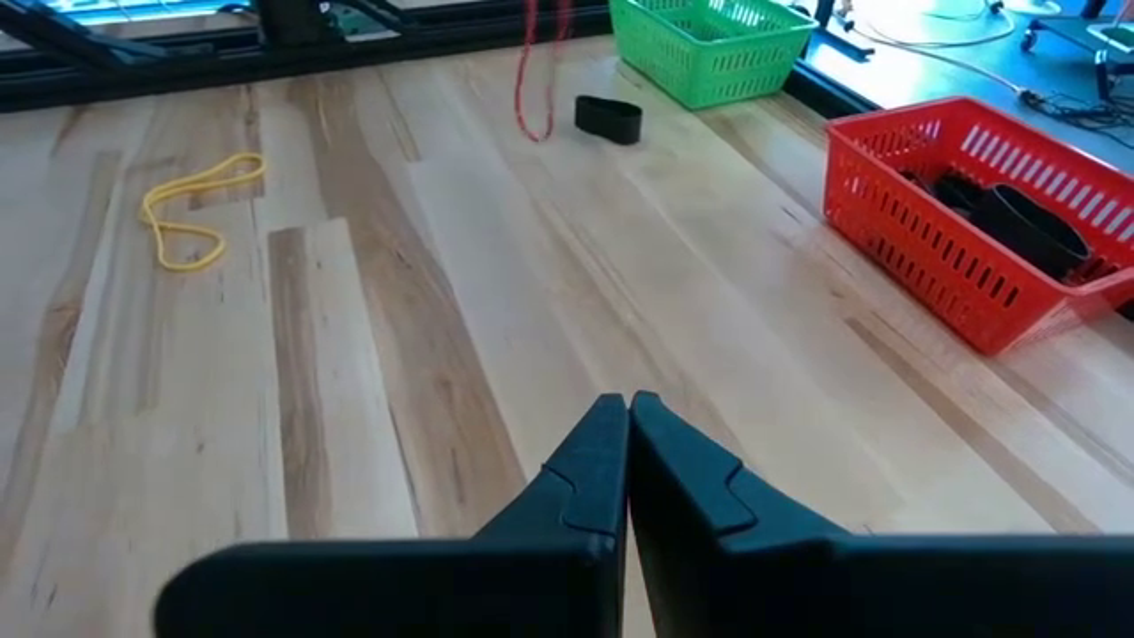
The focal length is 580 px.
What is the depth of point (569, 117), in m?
0.438
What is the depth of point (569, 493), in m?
0.065
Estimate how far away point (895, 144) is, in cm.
34.5
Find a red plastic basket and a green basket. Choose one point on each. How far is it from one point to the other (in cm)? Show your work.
Red plastic basket: at (1005, 307), depth ≈ 25.3 cm
Green basket: at (714, 46), depth ≈ 40.5 cm
Gap in the image plane ≈ 20.9 cm
Depth gap = 40.5 - 25.3 = 15.2 cm
Distance = √(gap in the image plane² + depth gap²) = √(20.9² + 15.2²) = 25.8 cm
